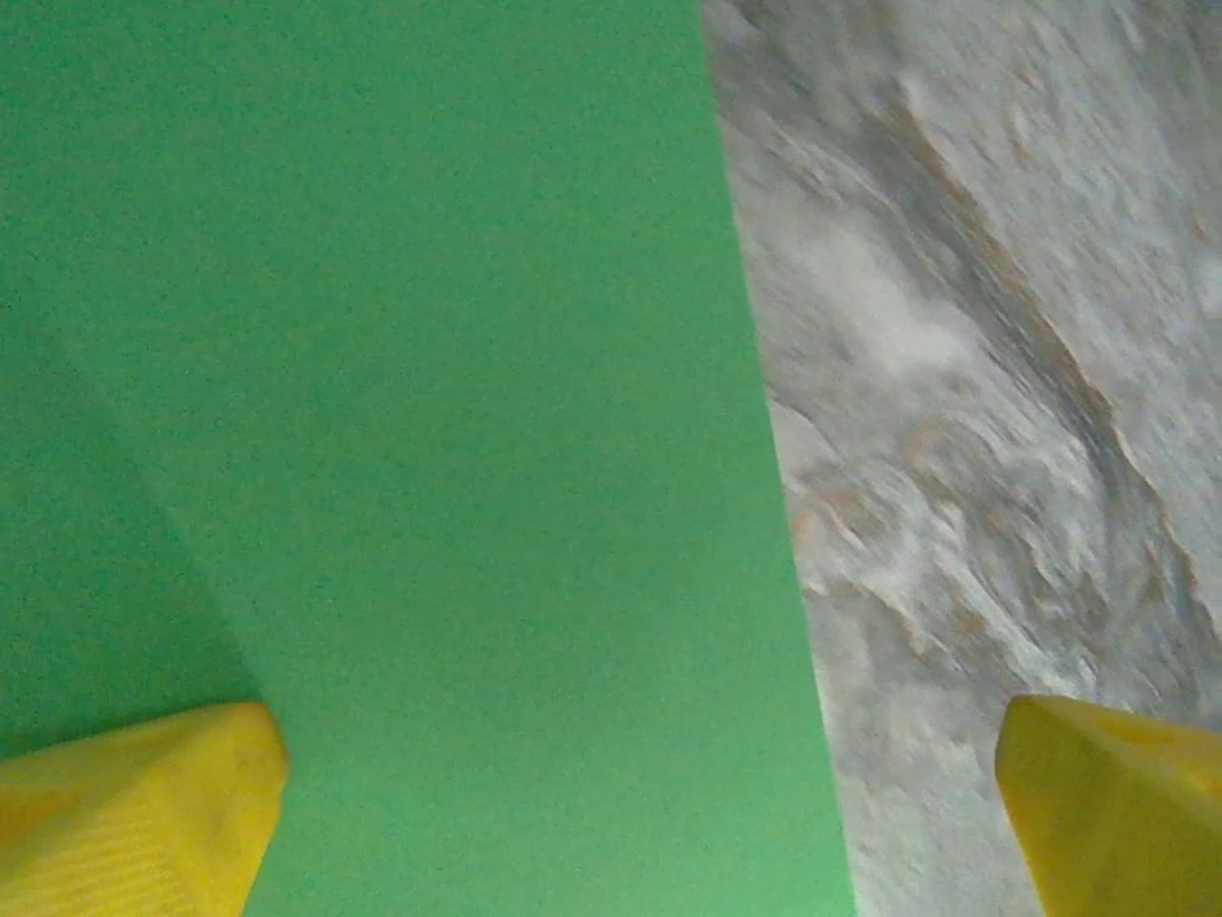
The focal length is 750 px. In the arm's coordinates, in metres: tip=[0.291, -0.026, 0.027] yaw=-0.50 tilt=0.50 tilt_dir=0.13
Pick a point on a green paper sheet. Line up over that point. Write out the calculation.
Green paper sheet: at (388, 447)
Where the gripper would land: (584, 685)
Offset right in the image ~ -0.025 m
Offset up in the image ~ 0.036 m
Image right, in the arm's axes = (cos(yaw), sin(yaw)) = (cos(-0.50), sin(-0.50)) = (0.878, -0.479)
Image up, in the arm's axes = (-sin(yaw), cos(yaw)) = (0.479, 0.878)
Move = offset right * image right + offset up * image up = -0.025 * (0.878, -0.479) + 0.036 * (0.479, 0.878) = (-0.005, 0.044) m
Goal = tip + move = (0.291, -0.026) + (-0.005, 0.044) = (0.286, 0.018) m
Distance to move = sqrt((-0.005)**2 + 0.044**2) = 0.044 m
Already lined up (within 0.02 m)? 0.044 >= 0.02, so no
